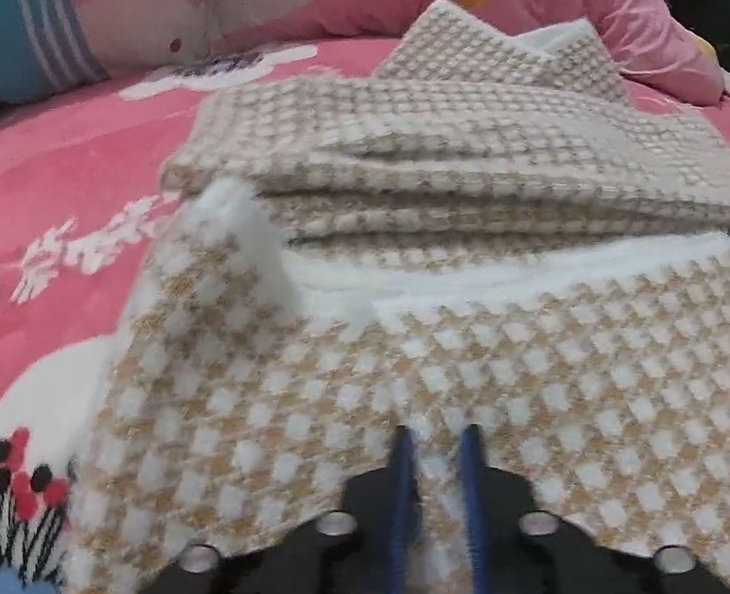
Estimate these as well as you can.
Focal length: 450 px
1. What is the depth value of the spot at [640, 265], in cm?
16 centimeters from the camera.
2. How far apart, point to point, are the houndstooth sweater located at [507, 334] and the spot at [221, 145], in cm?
Estimated: 16 centimeters.
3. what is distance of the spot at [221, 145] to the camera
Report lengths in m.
About 0.21 meters.
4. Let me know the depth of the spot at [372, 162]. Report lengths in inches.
About 8 inches from the camera.
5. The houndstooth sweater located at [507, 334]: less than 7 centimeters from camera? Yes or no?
No
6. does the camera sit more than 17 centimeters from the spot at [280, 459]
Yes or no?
No
